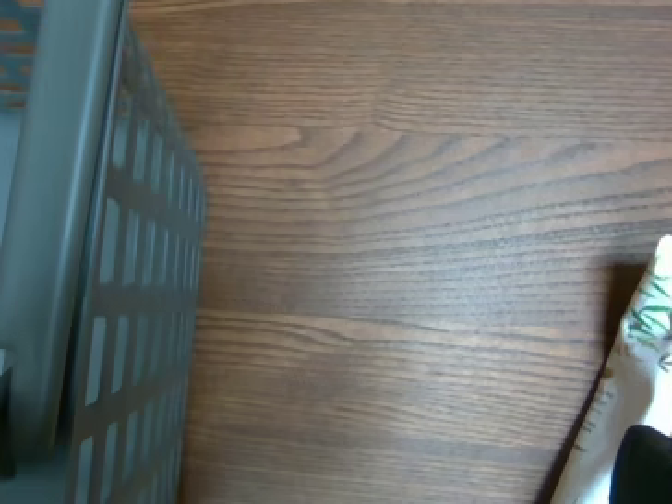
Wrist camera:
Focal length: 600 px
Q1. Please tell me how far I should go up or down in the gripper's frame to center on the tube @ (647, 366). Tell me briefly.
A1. Go 12.8 cm down.

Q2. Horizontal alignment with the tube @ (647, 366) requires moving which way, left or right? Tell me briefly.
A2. The tube? right.

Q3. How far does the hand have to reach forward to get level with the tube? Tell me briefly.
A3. Roughly 19.2 cm ahead of the tips.

